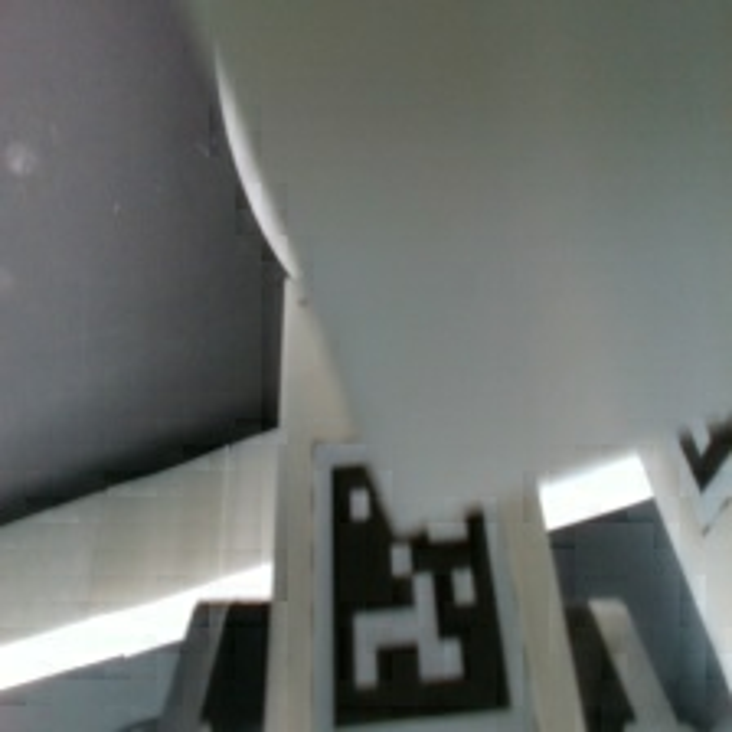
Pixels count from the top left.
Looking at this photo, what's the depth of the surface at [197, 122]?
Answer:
12.8 centimetres
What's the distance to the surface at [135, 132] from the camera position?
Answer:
12.9 centimetres
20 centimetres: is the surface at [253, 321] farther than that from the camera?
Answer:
No
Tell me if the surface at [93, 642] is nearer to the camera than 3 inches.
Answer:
No
